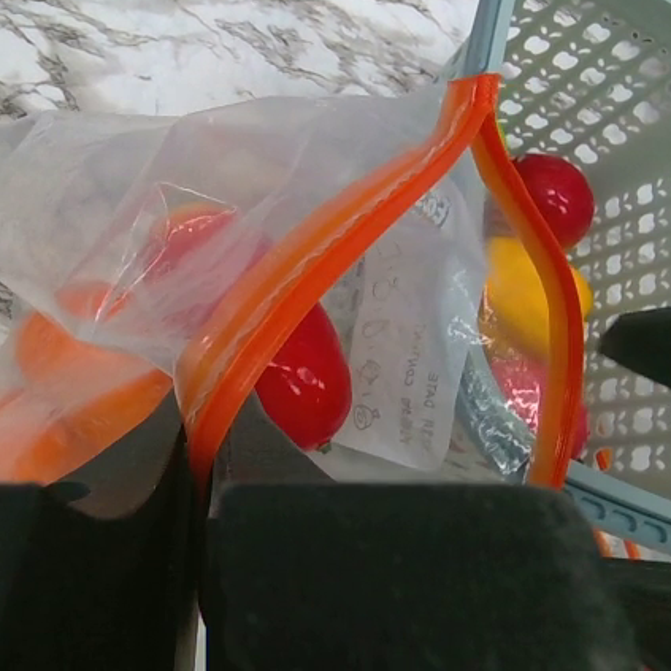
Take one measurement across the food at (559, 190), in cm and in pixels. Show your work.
Real size ≈ 6.0 cm
Edges: (540, 155), (583, 234)
Size in pixels = √((583 - 540)² + (234 - 155)²) = 90 px
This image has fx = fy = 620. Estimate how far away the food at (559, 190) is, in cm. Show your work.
Distance = focal length · real size / size in pixels = 620 · 6.0 / 90 = 41.3 cm
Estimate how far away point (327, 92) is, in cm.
46.1
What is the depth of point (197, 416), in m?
0.10
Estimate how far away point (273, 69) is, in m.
0.45
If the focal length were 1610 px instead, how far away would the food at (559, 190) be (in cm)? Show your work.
Distance = focal length · real size / size in pixels = 1610 · 6.0 / 90 = 107.3 cm
